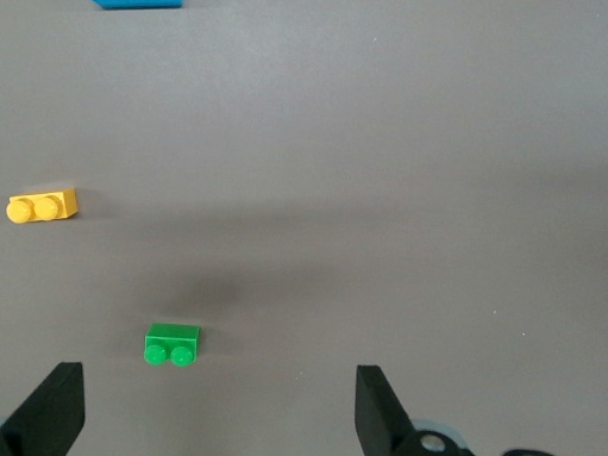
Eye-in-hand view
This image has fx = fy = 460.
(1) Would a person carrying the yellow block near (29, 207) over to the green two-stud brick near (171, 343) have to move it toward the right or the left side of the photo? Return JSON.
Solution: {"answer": "right"}
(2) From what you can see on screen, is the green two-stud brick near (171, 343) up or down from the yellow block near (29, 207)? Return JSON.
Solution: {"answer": "down"}
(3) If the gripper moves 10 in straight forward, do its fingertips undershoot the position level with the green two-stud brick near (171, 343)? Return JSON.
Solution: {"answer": true}
